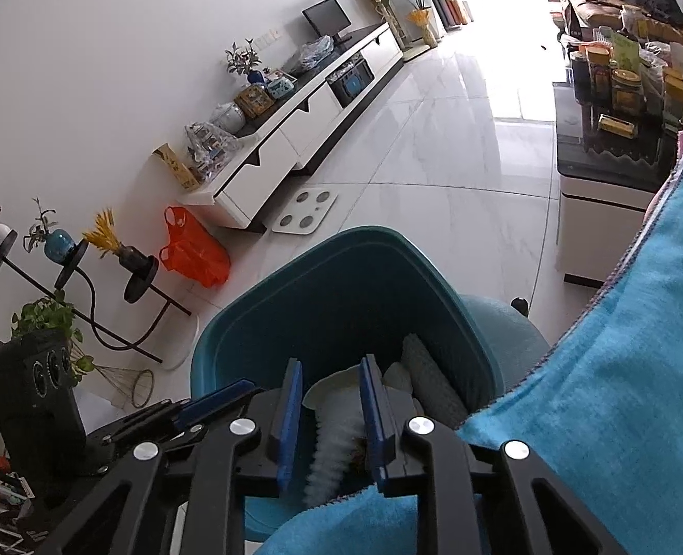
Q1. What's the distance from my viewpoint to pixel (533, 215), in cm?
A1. 93.3 centimetres

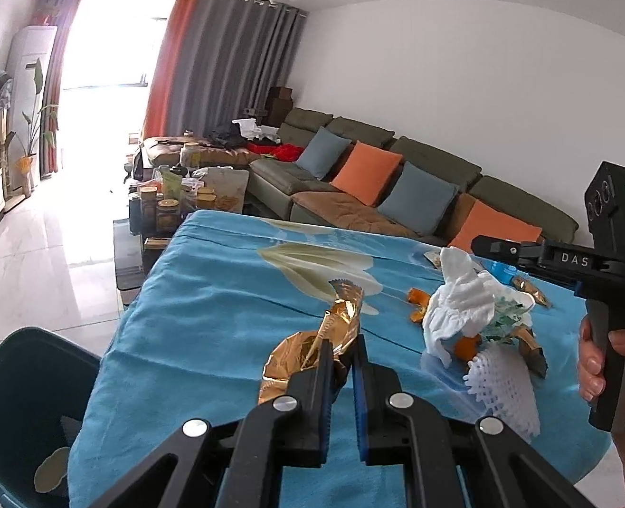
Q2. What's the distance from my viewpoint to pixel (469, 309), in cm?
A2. 23.3 centimetres

